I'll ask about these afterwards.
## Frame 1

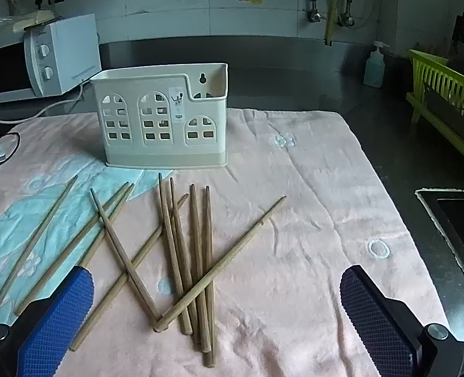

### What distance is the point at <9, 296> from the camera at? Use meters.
Approximately 0.248 m

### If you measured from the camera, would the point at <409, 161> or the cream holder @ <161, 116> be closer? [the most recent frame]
The cream holder @ <161, 116>

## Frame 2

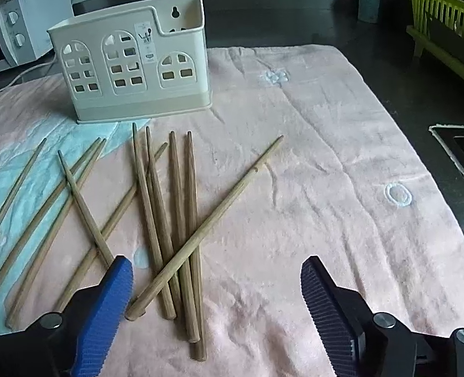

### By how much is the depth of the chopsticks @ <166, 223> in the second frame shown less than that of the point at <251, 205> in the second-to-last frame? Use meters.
0.137 m

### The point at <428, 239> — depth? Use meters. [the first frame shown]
Approximately 0.347 m

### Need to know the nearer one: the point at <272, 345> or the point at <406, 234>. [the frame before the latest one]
The point at <272, 345>

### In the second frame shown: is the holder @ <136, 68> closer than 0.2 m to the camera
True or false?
False

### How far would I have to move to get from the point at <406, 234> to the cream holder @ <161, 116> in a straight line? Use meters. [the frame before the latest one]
Approximately 0.360 m

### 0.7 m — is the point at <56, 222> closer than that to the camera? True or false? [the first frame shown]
True

